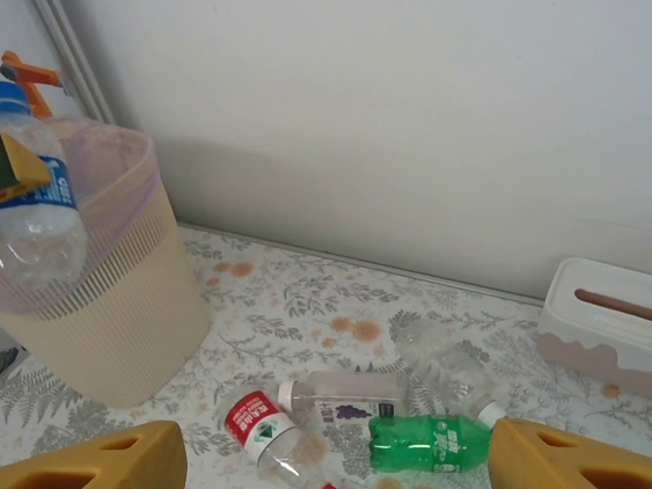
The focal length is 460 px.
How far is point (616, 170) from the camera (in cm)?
55.1
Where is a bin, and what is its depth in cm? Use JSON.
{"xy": [115, 314], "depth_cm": 52.9}
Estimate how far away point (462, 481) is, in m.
0.504
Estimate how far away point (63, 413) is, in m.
0.630
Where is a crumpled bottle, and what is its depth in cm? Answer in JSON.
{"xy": [444, 365], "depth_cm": 61.2}
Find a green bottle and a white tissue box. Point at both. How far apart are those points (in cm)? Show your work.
Green bottle: pixel (432, 443), depth ≈ 47.9 cm
White tissue box: pixel (623, 326), depth ≈ 52.6 cm
Offset in the image plane ≈ 26.1 cm
Depth offset = 52.6 − 47.9 = 4.7 cm
Total distance = √(offset in the image plane² + depth offset²) = √(26.1² + 4.7²) = 26.5 cm
